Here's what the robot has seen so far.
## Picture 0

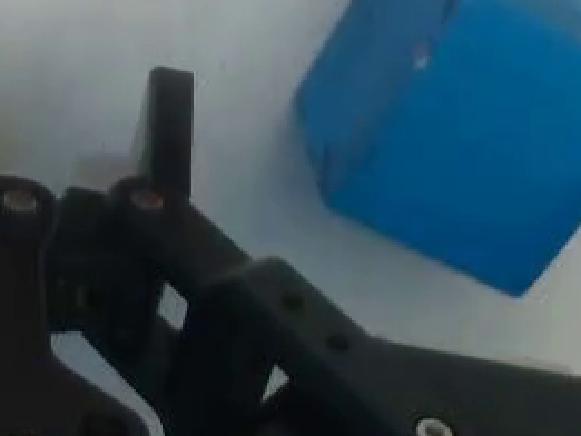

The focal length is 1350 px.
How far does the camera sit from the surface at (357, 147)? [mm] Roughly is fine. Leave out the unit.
249

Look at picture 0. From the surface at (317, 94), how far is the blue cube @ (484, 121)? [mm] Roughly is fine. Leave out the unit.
52

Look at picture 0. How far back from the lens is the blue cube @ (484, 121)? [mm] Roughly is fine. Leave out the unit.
244

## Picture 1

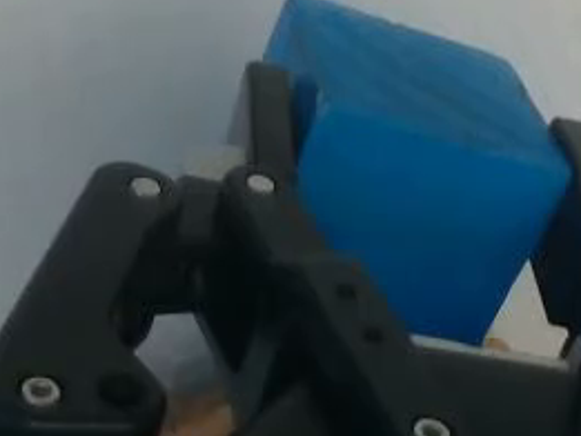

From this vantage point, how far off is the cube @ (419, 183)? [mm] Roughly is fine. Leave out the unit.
207

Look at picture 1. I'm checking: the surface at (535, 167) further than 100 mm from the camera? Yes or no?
yes

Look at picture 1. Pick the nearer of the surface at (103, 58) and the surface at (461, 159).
surface at (461, 159)

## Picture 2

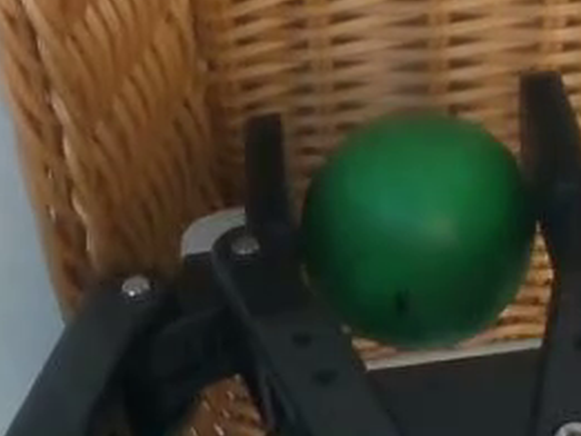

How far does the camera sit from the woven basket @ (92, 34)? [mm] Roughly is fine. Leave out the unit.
264

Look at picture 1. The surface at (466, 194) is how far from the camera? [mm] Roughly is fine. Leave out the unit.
208

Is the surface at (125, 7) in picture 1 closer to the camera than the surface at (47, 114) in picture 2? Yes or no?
no

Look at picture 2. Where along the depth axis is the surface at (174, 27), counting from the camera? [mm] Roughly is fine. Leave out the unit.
296

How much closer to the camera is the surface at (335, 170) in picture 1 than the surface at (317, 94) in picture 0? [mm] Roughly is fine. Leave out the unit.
81

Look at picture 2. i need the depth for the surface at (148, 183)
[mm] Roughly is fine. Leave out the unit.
292

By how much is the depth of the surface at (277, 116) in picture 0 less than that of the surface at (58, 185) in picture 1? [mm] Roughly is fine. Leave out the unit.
106

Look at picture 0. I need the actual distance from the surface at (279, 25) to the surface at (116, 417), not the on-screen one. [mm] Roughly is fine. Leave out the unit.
157

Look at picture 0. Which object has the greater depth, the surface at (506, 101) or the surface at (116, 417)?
surface at (506, 101)

